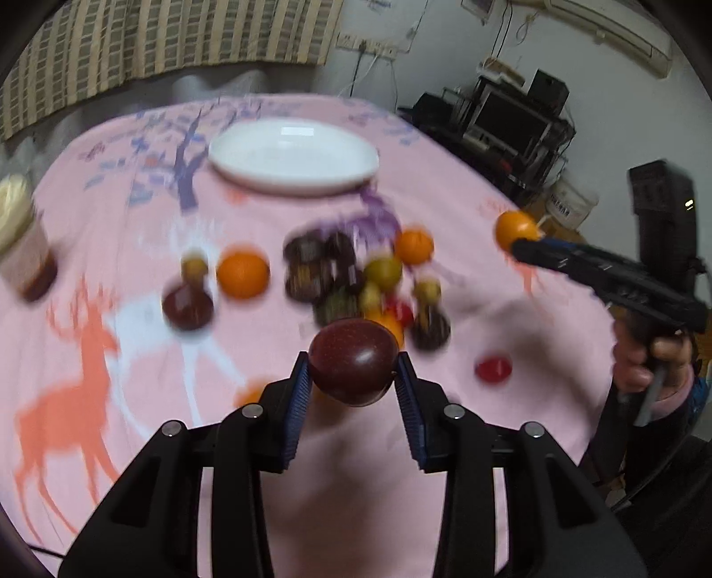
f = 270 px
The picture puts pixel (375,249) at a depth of 292 millimeters.
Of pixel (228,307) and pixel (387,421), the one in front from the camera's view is pixel (387,421).
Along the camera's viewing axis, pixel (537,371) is 235 millimeters out.
